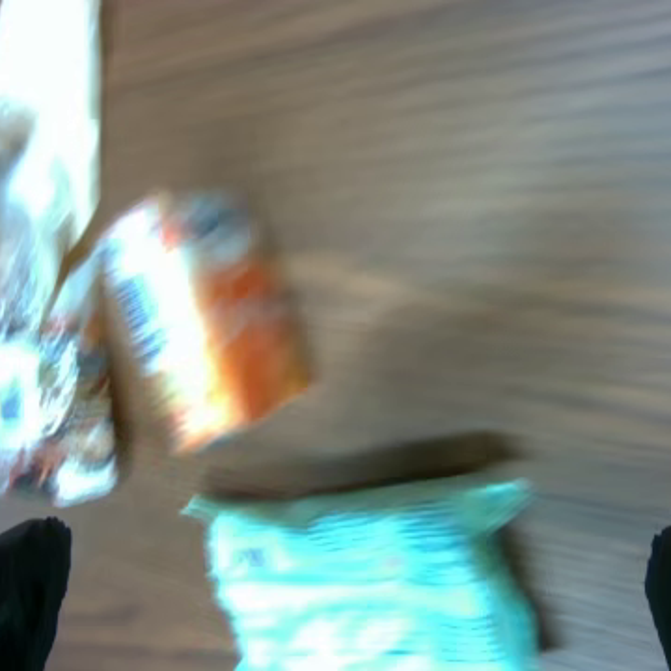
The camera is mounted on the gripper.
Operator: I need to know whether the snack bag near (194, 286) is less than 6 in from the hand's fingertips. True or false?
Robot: true
